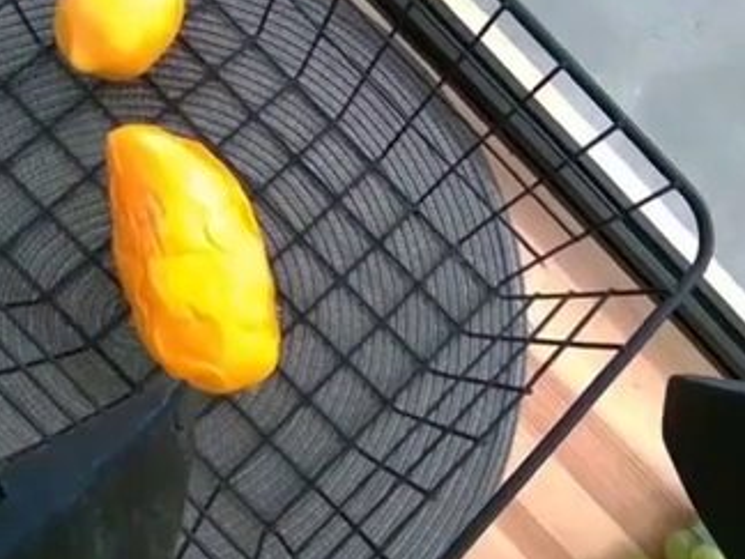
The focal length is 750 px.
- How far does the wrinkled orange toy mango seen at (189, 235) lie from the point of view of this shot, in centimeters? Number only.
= 29.0
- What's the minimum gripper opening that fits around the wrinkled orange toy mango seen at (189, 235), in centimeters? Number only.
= 6.0
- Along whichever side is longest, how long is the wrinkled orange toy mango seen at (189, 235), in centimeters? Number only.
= 11.0
